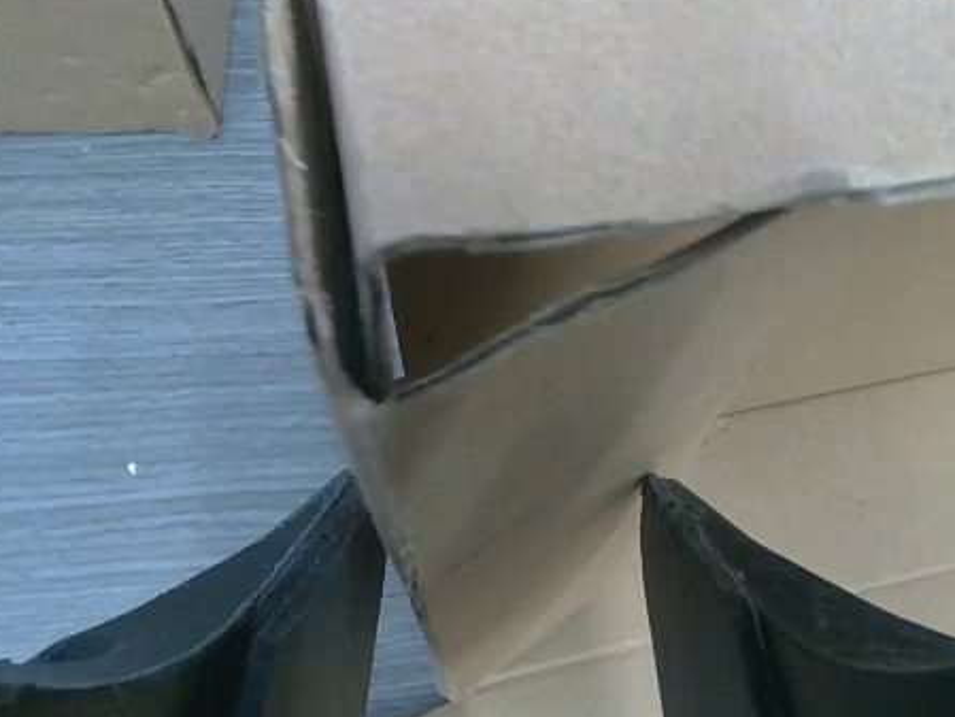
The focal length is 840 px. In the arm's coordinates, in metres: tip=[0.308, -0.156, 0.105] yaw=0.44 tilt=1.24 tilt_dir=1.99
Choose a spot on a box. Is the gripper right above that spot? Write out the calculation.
Box: at (15, 5)
Where the gripper would land: (490, 575)
Offset right in the image ≈ -0.129 m
Offset up in the image ≈ 0.138 m
Image right, in the arm's axes = (cos(yaw), sin(yaw)) = (cos(0.44), sin(0.44)) = (0.905, 0.426)
Image up, in the arm's axes = (-sin(yaw), cos(yaw)) = (-0.426, 0.905)
Move = offset right * image right + offset up * image up = -0.129 * (0.905, 0.426) + 0.138 * (-0.426, 0.905) = (-0.176, 0.070) m
Target = tip + move = (0.308, -0.156) + (-0.176, 0.070) = (0.132, -0.086) m
Distance to move = sqrt((-0.176)^2 + 0.070^2) = 0.189 m
Lined up (within 0.02 m)? 0.189 >= 0.02, so no
